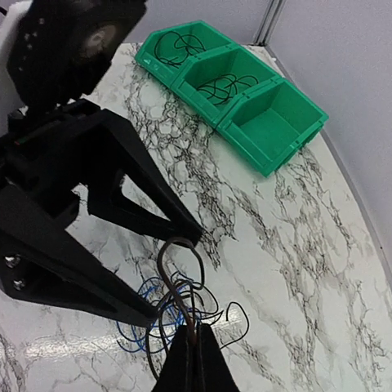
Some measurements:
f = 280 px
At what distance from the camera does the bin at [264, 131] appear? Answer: 20.8 inches
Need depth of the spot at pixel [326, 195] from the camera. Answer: 19.2 inches
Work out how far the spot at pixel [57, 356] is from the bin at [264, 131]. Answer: 20.1 inches
